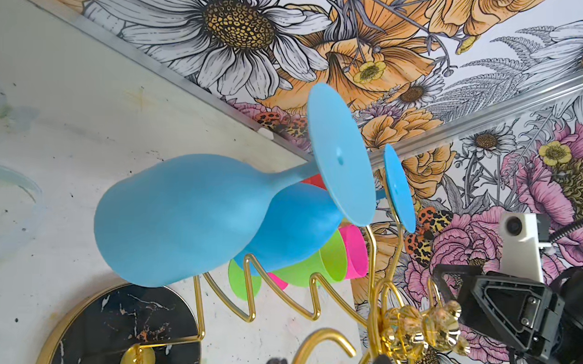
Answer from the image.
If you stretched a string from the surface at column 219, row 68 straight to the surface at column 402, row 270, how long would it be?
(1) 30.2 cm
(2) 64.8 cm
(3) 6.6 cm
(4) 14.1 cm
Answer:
2
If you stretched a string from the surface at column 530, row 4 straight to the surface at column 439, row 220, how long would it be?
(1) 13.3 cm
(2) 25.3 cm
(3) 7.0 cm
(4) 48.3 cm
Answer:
4
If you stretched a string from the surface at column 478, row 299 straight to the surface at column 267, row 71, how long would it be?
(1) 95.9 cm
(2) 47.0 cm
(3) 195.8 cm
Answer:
2
